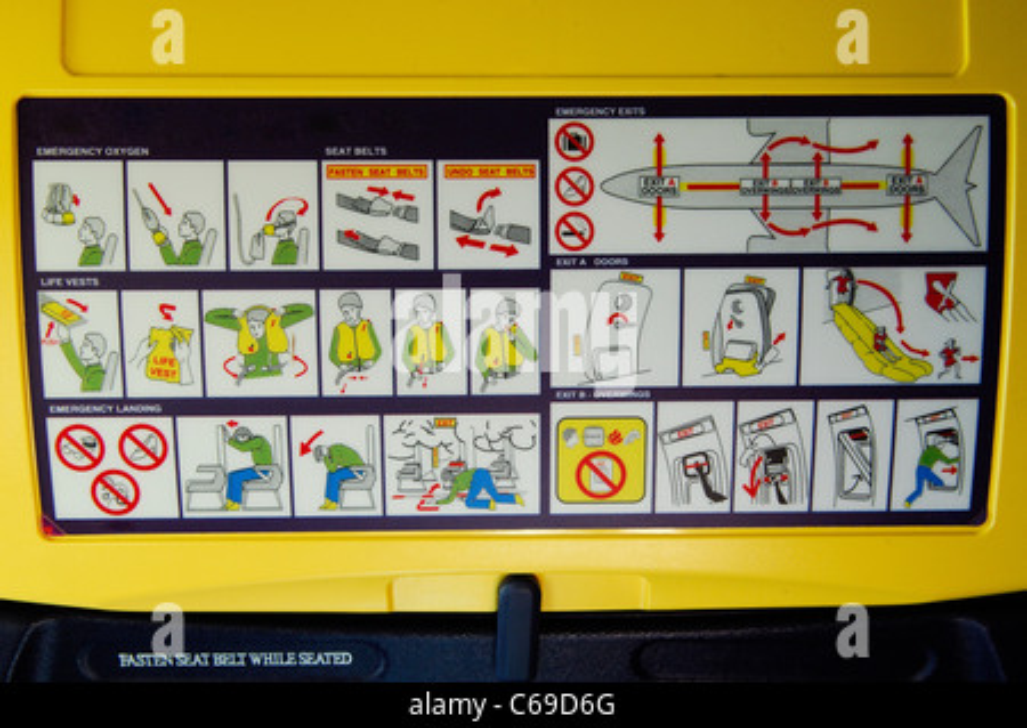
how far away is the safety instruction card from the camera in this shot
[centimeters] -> It's roughly 34.1 cm from the lens.
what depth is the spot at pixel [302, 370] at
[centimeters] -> 34.4 cm or so.
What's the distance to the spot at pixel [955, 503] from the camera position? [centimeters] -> Somewhere near 35.2 cm.
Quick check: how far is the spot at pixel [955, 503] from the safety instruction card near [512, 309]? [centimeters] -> Close to 15.1 cm.
